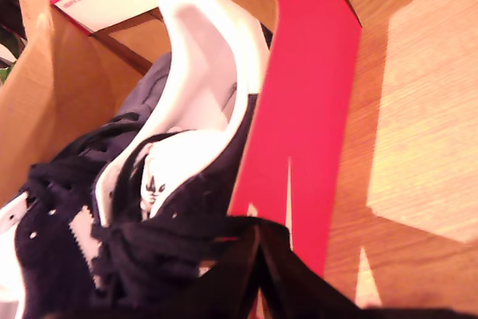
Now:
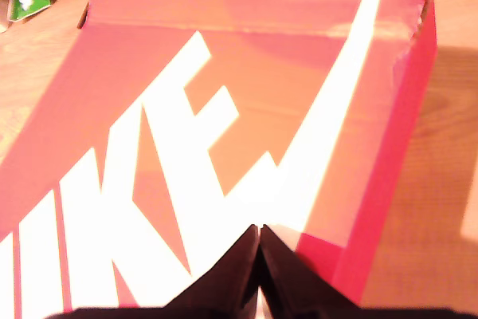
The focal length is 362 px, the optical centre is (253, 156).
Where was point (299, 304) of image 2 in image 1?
on the gripper
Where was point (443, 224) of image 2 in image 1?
[379, 80]
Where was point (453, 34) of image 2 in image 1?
out of view
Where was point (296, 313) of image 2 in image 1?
on the gripper
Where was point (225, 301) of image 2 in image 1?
on the gripper
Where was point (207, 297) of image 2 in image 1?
on the gripper
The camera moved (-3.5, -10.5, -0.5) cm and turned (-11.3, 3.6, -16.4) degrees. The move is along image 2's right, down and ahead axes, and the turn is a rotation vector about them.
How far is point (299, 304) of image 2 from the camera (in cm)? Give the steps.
Match in image 1: it moves with the camera, so can't triangulate
Depth by eye ≈ 8.0 cm
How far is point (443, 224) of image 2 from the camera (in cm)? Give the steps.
Match in image 1: (379, 80)
Lens distortion: small
Corrected for the turn = (379, 80) rotated by (11.3, -3.6, 16.4) degrees = (387, 43)
Shift in y = 43 − 224 = -181 px
Pixels from centre = 43 − 156 = -113 px
Depth = (focal length × move down − pixels from centre × move ahead) ÷ shift = (362 × (-10.5) − (-113) × (-0.5)) ÷ (-181) = (-3801 − 56.5) ÷ (-181) = -3857.5 ÷ (-181) = 21.3 cm
